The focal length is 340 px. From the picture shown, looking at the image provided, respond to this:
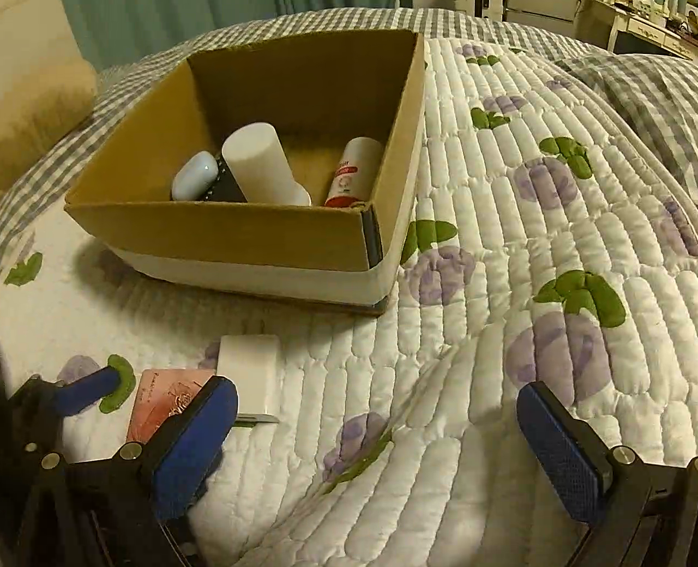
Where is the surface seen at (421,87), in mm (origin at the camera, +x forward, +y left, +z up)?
(201, -47, 136)

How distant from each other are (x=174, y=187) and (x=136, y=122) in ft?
0.23

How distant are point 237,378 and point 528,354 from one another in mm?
161

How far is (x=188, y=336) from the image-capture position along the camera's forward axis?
227 millimetres

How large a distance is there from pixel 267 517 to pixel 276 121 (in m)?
0.33

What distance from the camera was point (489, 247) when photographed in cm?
20.5

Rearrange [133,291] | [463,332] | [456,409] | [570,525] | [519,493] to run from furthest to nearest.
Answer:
[133,291] > [463,332] > [456,409] > [519,493] > [570,525]

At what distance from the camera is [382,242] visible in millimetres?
143

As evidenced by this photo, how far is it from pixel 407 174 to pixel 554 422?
14.7 centimetres

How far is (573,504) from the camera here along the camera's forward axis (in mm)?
57

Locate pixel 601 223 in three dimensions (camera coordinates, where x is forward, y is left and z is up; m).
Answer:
(0.144, -0.137, 0.033)

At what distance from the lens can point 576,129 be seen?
0.647 feet

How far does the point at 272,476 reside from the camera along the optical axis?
172 millimetres

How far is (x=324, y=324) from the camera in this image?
22.0 centimetres

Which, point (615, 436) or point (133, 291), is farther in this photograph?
point (133, 291)

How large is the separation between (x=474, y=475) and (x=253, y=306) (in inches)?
7.07

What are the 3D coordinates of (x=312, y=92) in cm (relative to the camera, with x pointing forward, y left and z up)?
(26.6, 3.6, 17.0)

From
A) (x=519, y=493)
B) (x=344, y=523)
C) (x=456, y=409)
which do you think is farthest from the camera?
(x=456, y=409)

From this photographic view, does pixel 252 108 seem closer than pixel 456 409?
No

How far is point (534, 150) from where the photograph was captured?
0.21 metres

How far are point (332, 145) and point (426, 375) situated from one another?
21.7 cm

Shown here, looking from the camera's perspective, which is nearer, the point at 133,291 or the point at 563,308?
the point at 563,308

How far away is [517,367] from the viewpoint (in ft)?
0.40
